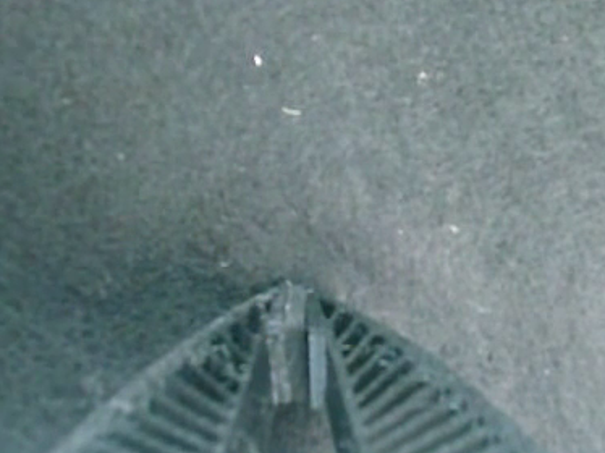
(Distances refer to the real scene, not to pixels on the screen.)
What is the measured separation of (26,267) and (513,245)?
98mm

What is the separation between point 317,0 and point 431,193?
1.85 inches

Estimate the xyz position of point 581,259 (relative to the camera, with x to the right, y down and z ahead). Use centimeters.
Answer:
(6.1, 0.7, 15.7)

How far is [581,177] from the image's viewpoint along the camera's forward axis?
15.7 cm

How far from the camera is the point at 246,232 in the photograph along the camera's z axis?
152 mm

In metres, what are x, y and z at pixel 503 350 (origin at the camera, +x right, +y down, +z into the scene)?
(0.044, 0.027, 0.157)

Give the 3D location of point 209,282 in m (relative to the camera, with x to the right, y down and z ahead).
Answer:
(-0.019, 0.011, 0.152)

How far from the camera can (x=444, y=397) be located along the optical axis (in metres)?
0.100

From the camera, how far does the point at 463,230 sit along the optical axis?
15.5cm

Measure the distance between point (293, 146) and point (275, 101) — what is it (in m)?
0.010

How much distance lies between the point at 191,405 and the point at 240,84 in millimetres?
74

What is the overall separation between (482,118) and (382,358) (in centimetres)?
6.8

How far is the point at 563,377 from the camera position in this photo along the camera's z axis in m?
0.158

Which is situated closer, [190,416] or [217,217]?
[190,416]

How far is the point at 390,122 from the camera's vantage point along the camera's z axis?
153 mm

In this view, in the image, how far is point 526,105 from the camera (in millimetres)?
155

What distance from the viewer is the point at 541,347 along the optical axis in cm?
15.8

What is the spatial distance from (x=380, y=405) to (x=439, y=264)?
6.0cm

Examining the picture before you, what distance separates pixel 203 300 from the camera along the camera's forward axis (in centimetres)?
15.1

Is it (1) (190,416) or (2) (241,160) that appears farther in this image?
(2) (241,160)
